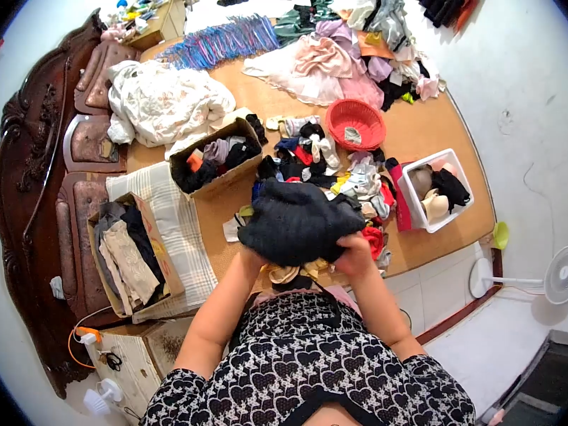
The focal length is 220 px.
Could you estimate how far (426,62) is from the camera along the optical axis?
3.231 ft

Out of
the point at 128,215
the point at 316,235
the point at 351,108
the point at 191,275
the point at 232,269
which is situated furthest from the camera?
the point at 351,108

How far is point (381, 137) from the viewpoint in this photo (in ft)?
2.962

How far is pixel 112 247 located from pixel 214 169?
18.47 inches

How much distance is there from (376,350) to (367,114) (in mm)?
1006

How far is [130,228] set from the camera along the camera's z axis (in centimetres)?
64.6

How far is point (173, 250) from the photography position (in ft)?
2.648

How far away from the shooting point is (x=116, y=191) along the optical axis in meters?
0.793

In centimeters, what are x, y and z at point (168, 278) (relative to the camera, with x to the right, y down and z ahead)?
(-39.6, 22.3, 65.0)

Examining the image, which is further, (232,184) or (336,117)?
(336,117)

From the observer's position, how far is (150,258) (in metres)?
0.653

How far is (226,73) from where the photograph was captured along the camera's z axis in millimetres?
1010

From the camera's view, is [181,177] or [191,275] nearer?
[181,177]

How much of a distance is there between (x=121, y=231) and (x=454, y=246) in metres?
1.512

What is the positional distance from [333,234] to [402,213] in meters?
0.709

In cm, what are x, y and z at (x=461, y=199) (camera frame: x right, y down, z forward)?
(75.7, -5.3, 70.6)

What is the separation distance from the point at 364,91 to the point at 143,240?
119.9cm

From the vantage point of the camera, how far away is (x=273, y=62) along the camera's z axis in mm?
1014

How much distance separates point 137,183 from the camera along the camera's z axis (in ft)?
2.706

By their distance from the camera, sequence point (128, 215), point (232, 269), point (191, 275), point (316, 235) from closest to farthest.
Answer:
point (316, 235)
point (232, 269)
point (128, 215)
point (191, 275)

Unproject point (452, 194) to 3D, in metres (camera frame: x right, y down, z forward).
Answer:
(0.696, -0.077, 0.705)

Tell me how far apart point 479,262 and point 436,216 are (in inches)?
51.82

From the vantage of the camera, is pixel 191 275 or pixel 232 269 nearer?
pixel 232 269
